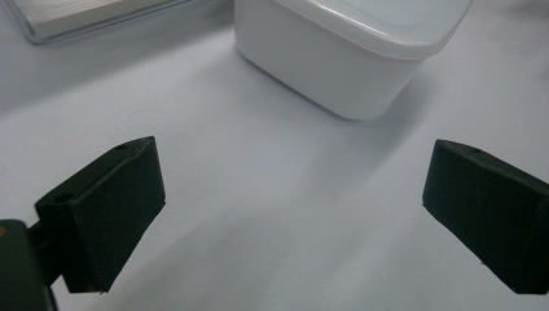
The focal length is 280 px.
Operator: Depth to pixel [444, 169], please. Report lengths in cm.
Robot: 8.5
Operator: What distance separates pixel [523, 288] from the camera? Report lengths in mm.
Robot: 64
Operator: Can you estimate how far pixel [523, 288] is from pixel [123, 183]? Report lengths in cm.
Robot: 9.8
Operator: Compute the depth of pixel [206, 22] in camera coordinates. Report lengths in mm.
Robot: 211
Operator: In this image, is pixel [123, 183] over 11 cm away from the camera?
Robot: No.
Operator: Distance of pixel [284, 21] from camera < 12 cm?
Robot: No.
